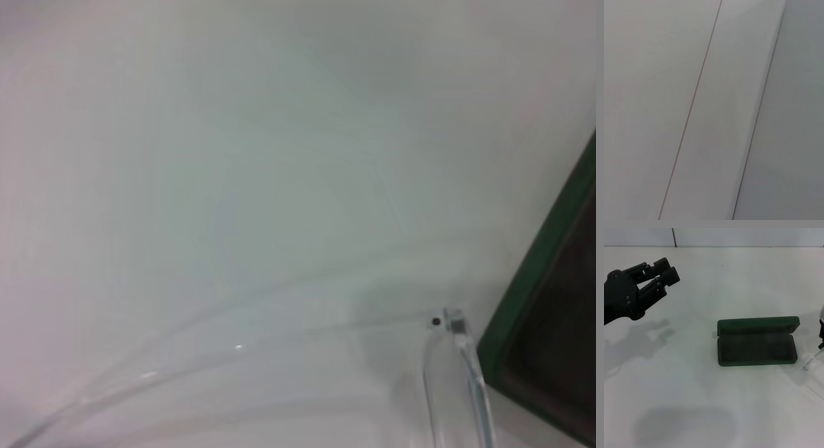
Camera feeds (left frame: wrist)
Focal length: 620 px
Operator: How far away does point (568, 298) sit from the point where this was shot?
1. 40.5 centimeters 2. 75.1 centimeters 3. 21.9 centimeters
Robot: 3.
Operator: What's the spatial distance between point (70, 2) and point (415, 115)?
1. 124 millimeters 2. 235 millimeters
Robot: 1.
